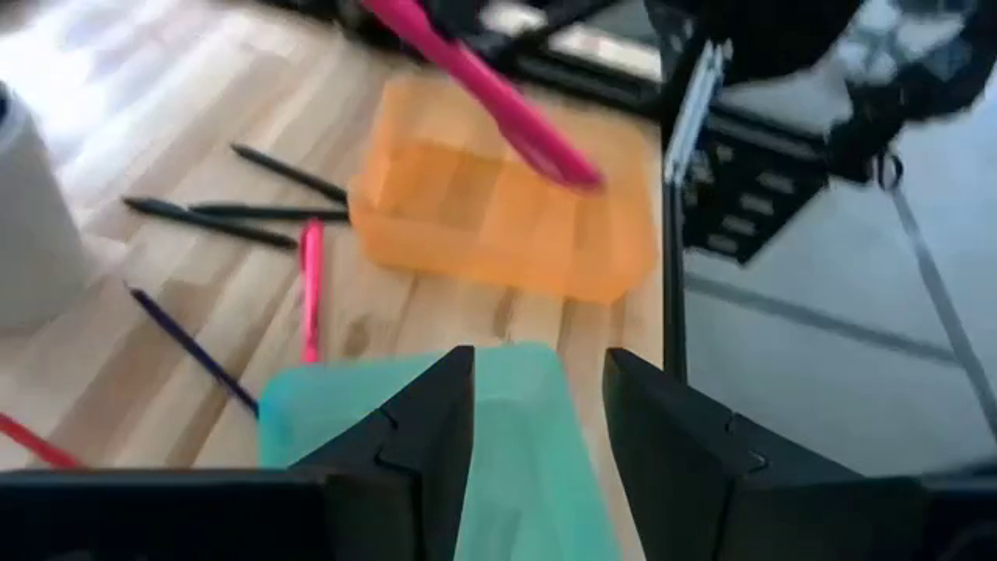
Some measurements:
Measured left/right from the fingertips, the black pen near [153, 208] sits 30.2 centimeters left.
Measured left/right from the fingertips, the white pot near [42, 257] sits 30.3 centimeters left.
Measured left/right from the fingertips, the pink pen near [441, 49] sits 3.9 centimeters left.
In the eye-in-hand camera, the up/down gap between the gripper's aim and the translucent teal plastic tray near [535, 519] is 21.2 centimeters down.
